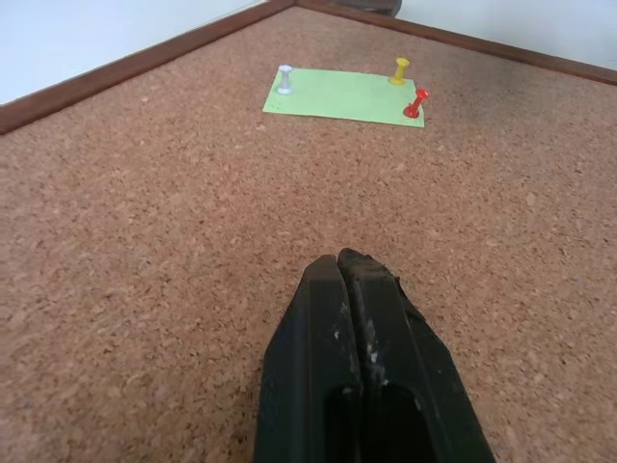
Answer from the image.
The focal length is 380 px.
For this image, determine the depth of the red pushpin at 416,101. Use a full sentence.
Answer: The red pushpin at 416,101 sits 176 millimetres from the camera.
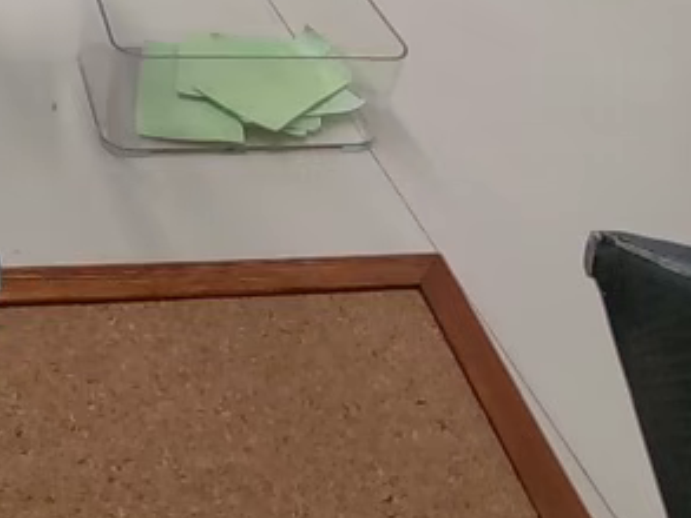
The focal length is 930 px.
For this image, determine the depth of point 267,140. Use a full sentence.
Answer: Point 267,140 sits 470 millimetres from the camera.
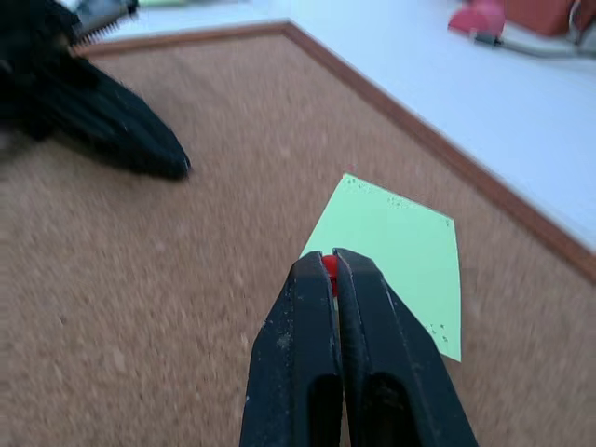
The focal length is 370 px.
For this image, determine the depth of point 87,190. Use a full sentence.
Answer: Point 87,190 sits 165 millimetres from the camera.
